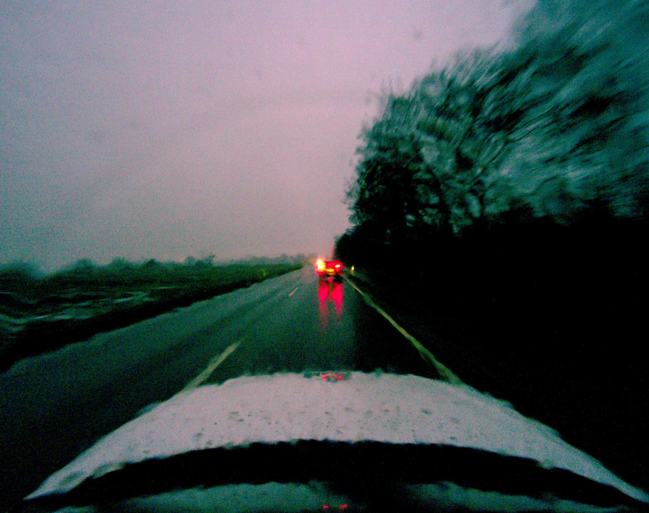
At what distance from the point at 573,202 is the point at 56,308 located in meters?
28.7

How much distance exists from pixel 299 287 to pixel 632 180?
13561 millimetres

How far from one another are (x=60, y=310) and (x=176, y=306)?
1230 cm

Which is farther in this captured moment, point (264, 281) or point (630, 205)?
point (264, 281)

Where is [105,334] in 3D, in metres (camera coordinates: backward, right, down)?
(-6.91, -5.14, 1.82)

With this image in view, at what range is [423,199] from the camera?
19.4 m

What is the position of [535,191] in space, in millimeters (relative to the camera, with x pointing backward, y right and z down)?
(-12420, 8784, -2652)

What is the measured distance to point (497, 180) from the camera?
1252 cm

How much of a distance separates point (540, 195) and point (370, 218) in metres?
19.9

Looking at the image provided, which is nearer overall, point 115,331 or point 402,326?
point 402,326

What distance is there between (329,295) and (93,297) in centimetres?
2068

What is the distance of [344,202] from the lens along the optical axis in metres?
23.5

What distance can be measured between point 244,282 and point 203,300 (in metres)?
10.7

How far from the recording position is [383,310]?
28.6ft

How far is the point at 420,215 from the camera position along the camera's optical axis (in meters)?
25.1

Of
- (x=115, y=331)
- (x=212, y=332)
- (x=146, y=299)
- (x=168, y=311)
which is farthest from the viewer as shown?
(x=146, y=299)

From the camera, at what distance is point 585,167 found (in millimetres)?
9509

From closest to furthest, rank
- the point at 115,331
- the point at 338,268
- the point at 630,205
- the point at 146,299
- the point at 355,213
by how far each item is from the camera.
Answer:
the point at 115,331 < the point at 630,205 < the point at 338,268 < the point at 146,299 < the point at 355,213

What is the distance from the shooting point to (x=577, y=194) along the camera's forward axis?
364 inches

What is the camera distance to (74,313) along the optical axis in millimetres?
17435

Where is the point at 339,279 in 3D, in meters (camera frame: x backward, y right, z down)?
(-21.33, 1.08, 1.64)

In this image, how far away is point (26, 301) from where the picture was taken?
78.8 feet

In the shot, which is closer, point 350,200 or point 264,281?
point 350,200
